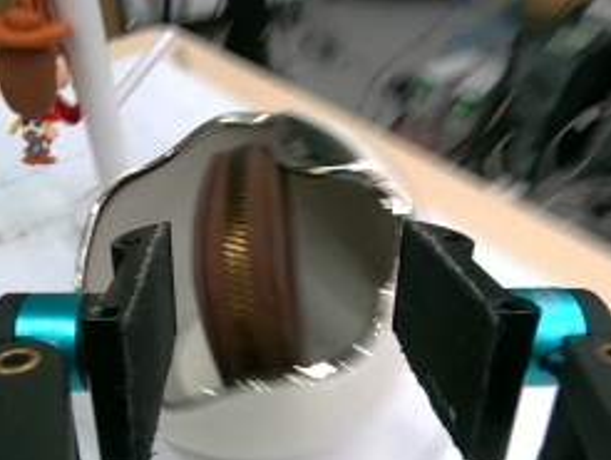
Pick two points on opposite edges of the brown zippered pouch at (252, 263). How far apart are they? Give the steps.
Real size ~ 2.7 cm
Opposite edges: (197, 270), (291, 259)
Apparent size = sqrt((291 - 197)**2 + (270 - 259)**2) = 95 px
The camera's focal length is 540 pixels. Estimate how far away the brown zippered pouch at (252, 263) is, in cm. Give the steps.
Distance from the camera = focal length * real size / apparent size = 540 * 2.7 / 95 = 15.3 cm
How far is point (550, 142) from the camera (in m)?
1.32
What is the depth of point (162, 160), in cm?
22.3
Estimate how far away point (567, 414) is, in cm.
8.0
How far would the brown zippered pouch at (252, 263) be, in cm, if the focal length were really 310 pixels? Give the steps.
Distance from the camera = focal length * real size / apparent size = 310 * 2.7 / 95 = 8.8 cm
